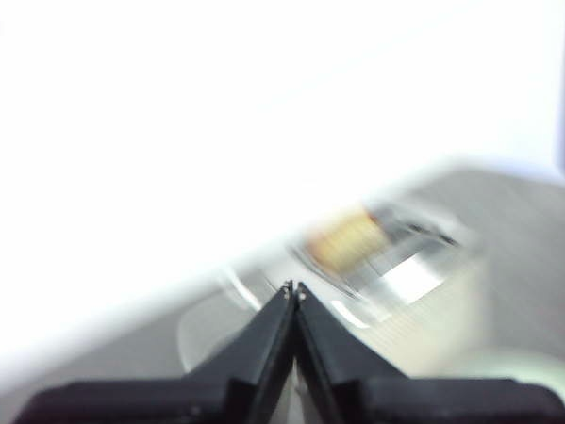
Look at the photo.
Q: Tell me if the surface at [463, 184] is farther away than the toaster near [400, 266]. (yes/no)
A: yes
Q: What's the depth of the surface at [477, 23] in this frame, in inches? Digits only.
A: 45.3
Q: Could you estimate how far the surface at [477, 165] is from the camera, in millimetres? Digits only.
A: 1078
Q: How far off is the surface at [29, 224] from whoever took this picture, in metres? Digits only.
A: 0.706
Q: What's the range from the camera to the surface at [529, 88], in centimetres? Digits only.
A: 138.2
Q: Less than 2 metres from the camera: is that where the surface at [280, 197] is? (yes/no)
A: yes
